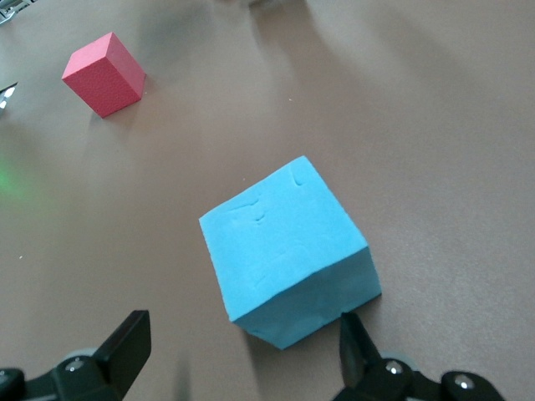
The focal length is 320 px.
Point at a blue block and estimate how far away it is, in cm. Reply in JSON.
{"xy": [287, 250], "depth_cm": 13.5}
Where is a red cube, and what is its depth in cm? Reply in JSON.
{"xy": [105, 73], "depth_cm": 35.3}
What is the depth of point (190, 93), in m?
0.354
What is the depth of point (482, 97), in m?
0.215
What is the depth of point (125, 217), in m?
0.278
